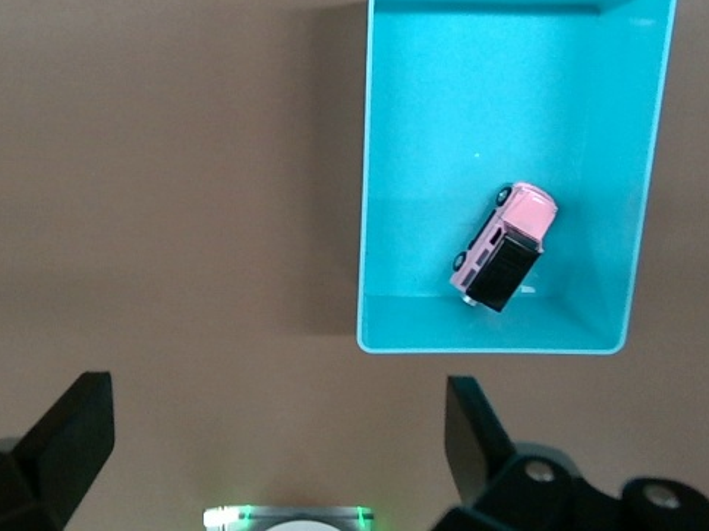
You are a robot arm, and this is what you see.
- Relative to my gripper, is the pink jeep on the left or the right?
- right
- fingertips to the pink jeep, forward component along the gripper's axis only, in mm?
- 361 mm
